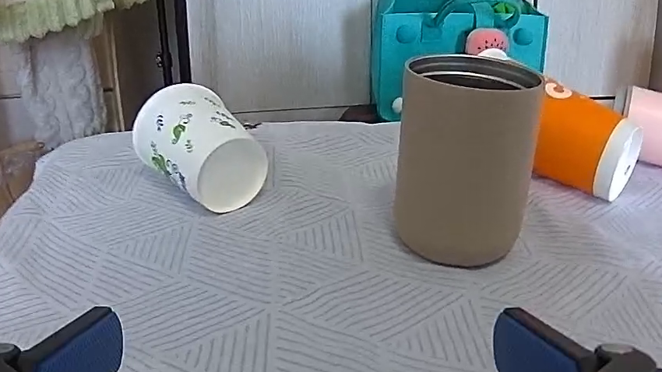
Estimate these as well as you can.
Consider two statements: the orange cup @ column 586, row 144 is to the right of the tan cup @ column 470, row 109, and the orange cup @ column 586, row 144 is to the left of the tan cup @ column 470, row 109. Which statement fails, the first claim or the second claim?
=> the second claim
If a tool must reach the orange cup @ column 586, row 144 from the side facing the tan cup @ column 470, row 109, is that left or right, from the camera's view?
=> left
